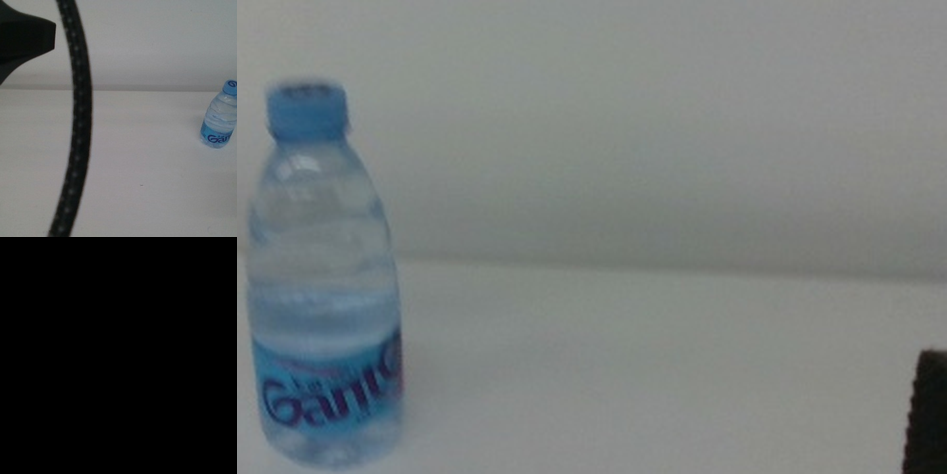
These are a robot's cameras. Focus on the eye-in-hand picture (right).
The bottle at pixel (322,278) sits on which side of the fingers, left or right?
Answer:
left
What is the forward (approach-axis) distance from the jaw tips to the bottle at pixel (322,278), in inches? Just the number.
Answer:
10.0
